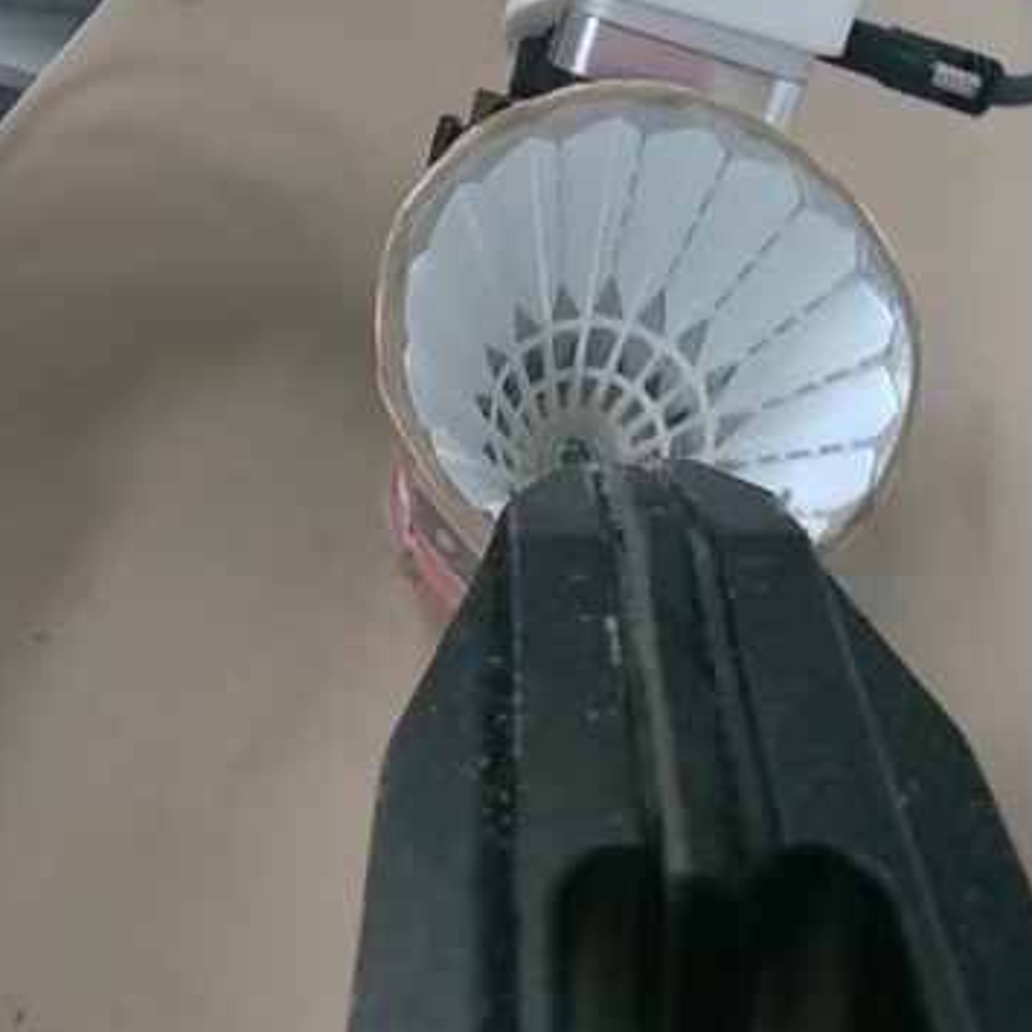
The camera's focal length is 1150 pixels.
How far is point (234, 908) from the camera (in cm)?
21.3
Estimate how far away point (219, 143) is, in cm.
34.2
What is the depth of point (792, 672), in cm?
6.4
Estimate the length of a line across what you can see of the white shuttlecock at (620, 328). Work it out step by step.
True span ≈ 7.3 cm
Edge pixels: (378, 368), (903, 282)
Span in pixels = √((903 - 378)² + (368 - 282)²) = 532 px
